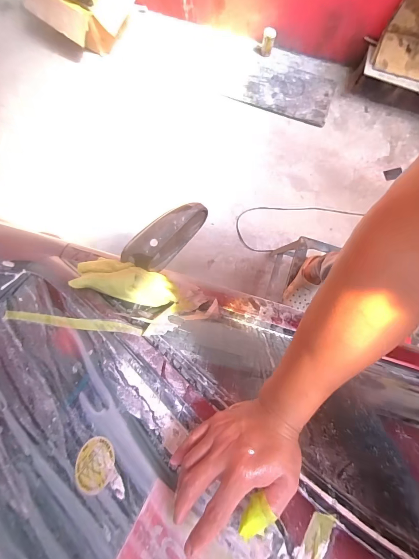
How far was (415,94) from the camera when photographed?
1860 mm

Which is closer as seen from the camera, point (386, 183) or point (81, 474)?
point (81, 474)

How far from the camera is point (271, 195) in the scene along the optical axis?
1.82 metres

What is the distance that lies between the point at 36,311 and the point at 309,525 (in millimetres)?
592

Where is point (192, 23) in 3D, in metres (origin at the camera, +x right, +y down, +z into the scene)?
(-0.118, -1.831, 2.055)

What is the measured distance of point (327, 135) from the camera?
194.9 cm

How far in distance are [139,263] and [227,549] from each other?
0.46m

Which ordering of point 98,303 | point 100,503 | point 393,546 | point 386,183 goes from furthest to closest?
point 386,183, point 98,303, point 100,503, point 393,546

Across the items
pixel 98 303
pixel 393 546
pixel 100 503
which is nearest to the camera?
pixel 393 546

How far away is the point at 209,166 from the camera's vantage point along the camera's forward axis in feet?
6.20

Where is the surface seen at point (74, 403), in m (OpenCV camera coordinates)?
(-0.205, 0.188, 0.435)

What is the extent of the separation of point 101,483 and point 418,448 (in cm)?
42.3

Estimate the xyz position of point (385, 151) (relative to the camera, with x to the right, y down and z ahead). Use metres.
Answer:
(1.200, -0.872, 1.960)

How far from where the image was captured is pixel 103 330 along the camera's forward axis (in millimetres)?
485

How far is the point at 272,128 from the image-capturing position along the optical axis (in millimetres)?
1906

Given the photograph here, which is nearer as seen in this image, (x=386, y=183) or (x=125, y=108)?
(x=386, y=183)

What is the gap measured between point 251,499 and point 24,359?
46.6cm

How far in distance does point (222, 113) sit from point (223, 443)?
2053 mm

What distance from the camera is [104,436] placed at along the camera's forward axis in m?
0.39

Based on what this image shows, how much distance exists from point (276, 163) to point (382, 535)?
75.12 inches

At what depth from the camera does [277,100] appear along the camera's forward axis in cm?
199.5

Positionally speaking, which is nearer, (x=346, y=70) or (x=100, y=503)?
(x=100, y=503)

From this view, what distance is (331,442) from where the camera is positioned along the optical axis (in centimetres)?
36.3
